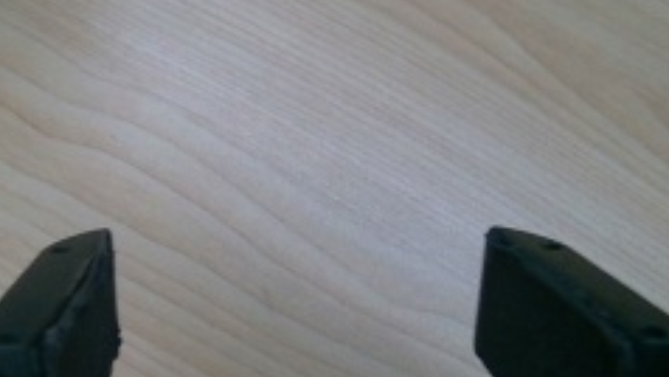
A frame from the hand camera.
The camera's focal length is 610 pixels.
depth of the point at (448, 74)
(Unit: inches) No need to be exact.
9 inches
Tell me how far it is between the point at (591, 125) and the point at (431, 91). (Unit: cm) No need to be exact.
6 centimeters
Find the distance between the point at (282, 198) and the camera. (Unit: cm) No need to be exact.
20 centimeters
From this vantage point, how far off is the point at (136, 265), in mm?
189 millimeters
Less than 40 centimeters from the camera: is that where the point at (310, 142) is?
yes
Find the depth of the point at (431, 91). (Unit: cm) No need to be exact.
22 centimeters
